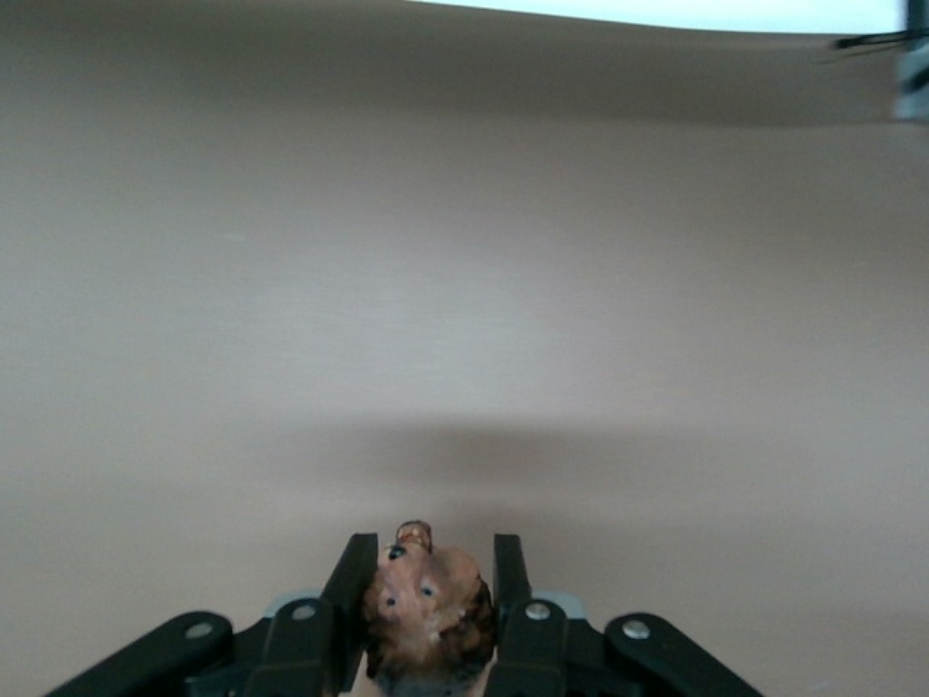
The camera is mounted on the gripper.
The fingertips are 129 mm off the work surface.
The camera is 295 mm above the work surface.
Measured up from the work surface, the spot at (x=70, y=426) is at 0 mm.
